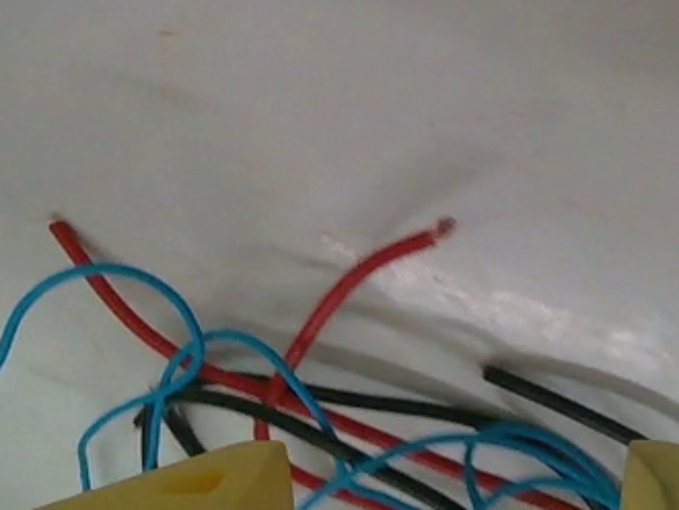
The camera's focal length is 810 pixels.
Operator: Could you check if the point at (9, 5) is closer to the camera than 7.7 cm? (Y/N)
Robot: N.
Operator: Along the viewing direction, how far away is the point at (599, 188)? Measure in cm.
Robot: Roughly 13.2 cm from the viewpoint.
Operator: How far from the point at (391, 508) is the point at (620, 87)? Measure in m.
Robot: That's roughly 0.106 m.
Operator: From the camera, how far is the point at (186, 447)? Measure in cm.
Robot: Somewhere near 19.5 cm.
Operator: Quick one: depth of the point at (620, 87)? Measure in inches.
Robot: 4.8 in.
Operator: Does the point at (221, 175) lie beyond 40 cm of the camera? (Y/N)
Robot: N.
